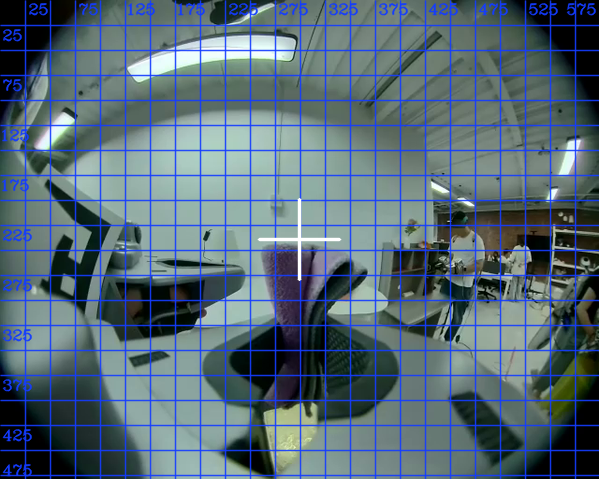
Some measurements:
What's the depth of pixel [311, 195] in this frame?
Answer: 108.7 centimeters.
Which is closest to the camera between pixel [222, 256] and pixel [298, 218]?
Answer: Pixel [222, 256].
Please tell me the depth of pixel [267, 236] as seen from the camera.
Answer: 103.7 centimeters.
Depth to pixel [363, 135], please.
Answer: 116.0 centimeters.
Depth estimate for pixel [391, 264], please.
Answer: 116.4 centimeters.
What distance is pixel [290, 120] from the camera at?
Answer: 100.4 centimeters.
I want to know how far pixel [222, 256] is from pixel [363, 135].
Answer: 164.4 centimeters.
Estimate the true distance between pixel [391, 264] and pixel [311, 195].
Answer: 95.1 centimeters.
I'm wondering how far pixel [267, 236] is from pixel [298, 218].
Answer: 27.1 centimeters.
